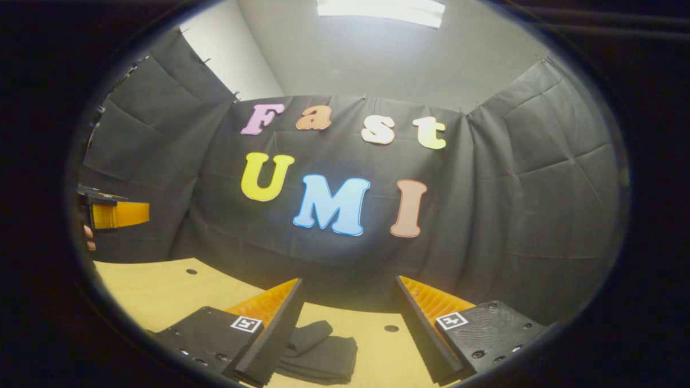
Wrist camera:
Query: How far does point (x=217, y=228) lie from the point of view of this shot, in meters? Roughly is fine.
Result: ~0.83 m
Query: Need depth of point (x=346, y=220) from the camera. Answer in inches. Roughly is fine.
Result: ~32 in
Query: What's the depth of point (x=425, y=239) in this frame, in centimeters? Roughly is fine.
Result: ~78 cm
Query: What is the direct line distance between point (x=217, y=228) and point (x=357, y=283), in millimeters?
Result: ~833 mm
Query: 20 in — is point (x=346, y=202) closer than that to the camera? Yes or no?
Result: no
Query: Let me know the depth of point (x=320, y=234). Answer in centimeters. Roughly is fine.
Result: ~79 cm
